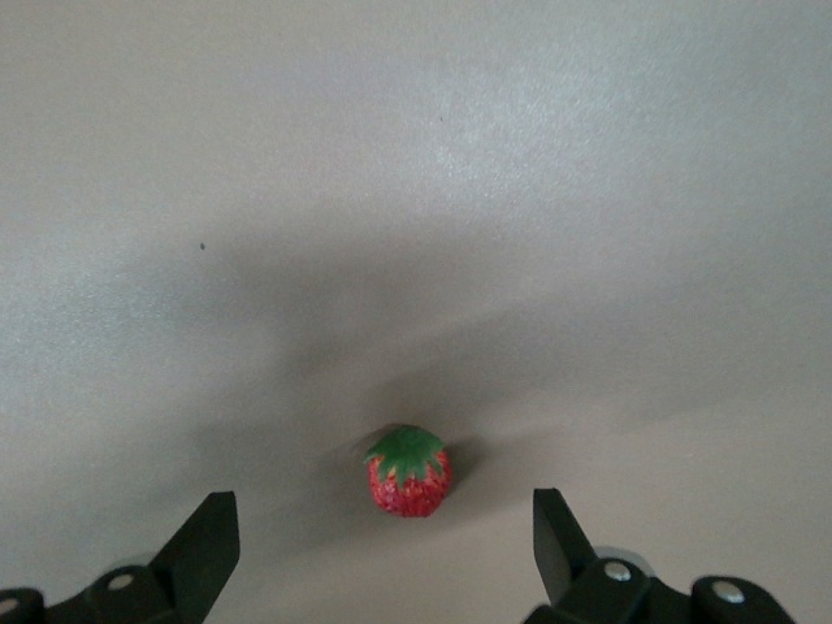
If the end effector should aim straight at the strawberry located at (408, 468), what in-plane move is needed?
right: 0.7 cm, up: 0.1 cm
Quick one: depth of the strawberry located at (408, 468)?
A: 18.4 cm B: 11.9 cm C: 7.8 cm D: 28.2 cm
A
